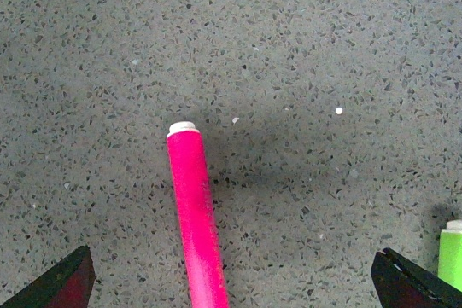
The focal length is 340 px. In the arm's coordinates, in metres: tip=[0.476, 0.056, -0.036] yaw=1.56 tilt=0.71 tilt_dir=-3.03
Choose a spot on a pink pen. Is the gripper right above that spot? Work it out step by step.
Pink pen: pixel (185, 147)
Going straight down, the gripper lands at: (227, 253)
Offset right in the picture ≈ -0.017 m
Offset up in the picture ≈ 0.045 m
Picture right, in the arm's axes = (cos(yaw), sin(yaw)) = (cos(1.56), sin(1.56)) = (0.011, 1.000)
Picture up, in the arm's axes = (-sin(yaw), cos(yaw)) = (-1.000, 0.011)
Move = offset right × picture right + offset up × picture up = -0.017 × (0.011, 1.000) + 0.045 × (-1.000, 0.011) = (-0.045, -0.017) m
Target = tip + move = (0.476, 0.056) + (-0.045, -0.017) = (0.431, 0.039) m
Length of the move = √((-0.045)² + (-0.017)²) = 0.048 m
Lined up (within 0.02 m)? 0.048 ≥ 0.02, so no
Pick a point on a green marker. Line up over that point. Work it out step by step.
Green marker: pixel (455, 247)
Going straight down, the gripper lands at: (227, 253)
Offset right in the picture ≈ 0.091 m
Offset up in the picture ≈ 0.004 m
Picture right, in the arm's axes = (cos(yaw), sin(yaw)) = (cos(1.56), sin(1.56)) = (0.011, 1.000)
Picture up, in the arm's axes = (-sin(yaw), cos(yaw)) = (-1.000, 0.011)
Move = offset right × picture right + offset up × picture up = 0.091 × (0.011, 1.000) + 0.004 × (-1.000, 0.011) = (-0.003, 0.091) m
Target = tip + move = (0.476, 0.056) + (-0.003, 0.091) = (0.473, 0.147) m
Length of the move = √((-0.003)² + 0.091²) = 0.091 m
Lined up before moving (within 0.02 m)? 0.091 ≥ 0.02, so no
